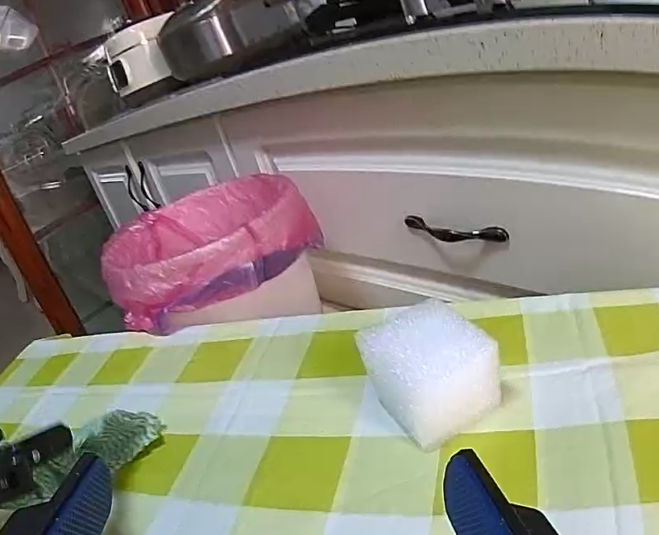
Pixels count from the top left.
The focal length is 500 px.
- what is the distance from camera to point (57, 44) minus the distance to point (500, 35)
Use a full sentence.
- Behind point (500, 35), at a greater camera distance, sits point (57, 44), by 97.0 cm.
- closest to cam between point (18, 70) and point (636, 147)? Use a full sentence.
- Of point (18, 70) and point (636, 147), nearest the camera position is point (636, 147).
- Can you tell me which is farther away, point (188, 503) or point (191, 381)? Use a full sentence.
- Between point (188, 503) and point (191, 381), the object deeper in the scene is point (191, 381).
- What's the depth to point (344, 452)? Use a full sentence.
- Point (344, 452) lies at roughly 28.8 cm from the camera.
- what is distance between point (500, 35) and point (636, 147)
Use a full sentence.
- The real-world distance between point (500, 35) and point (636, 147) is approximately 13.9 cm.
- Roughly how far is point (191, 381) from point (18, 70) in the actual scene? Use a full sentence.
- Going straight from point (191, 381) to point (18, 70) covers 139.7 cm.
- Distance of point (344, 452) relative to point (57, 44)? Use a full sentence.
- As the crow flies, point (57, 44) to point (344, 452) is 159.6 cm.
